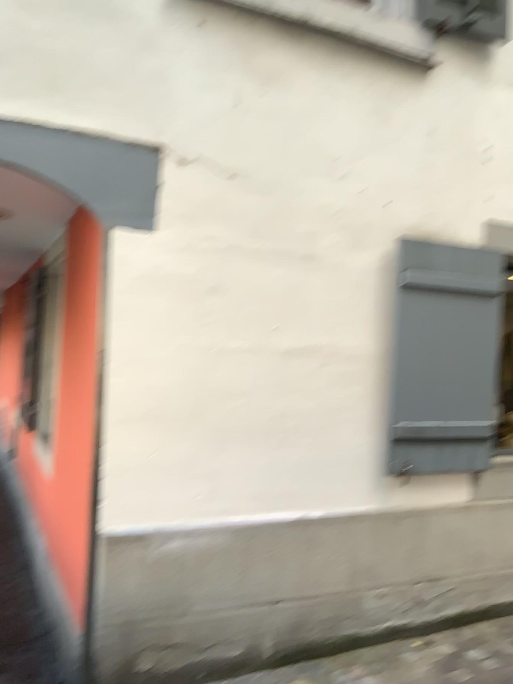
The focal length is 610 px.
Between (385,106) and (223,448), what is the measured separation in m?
1.93

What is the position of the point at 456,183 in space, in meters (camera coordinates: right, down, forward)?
(1.10, -0.87, 3.34)

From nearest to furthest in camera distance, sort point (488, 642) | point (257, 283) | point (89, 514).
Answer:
1. point (89, 514)
2. point (257, 283)
3. point (488, 642)

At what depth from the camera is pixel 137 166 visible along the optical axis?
2.64 metres

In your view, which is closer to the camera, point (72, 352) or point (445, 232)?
point (72, 352)

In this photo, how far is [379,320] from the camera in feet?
10.3

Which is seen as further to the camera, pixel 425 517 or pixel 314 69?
pixel 425 517

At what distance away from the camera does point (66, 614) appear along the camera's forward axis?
9.70ft

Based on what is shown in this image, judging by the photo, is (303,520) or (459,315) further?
(459,315)

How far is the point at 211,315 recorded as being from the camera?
2.77 meters

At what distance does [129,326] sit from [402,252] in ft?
4.77

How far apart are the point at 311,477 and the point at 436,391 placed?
835 millimetres

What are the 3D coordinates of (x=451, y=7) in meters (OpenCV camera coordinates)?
(1.04, -1.79, 3.23)

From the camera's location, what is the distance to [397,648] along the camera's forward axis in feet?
10.1

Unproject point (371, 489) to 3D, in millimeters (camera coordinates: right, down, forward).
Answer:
(589, 752, 3123)

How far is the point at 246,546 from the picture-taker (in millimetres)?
2797

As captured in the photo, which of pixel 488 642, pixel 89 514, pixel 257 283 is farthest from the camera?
pixel 488 642

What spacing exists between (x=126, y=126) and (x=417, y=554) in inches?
101

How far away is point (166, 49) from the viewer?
8.70 feet

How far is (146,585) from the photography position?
259 centimetres

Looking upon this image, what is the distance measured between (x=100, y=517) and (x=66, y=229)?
1.49 m

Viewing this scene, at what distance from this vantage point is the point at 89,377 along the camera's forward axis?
2527 mm

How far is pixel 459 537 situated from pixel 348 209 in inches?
74.1
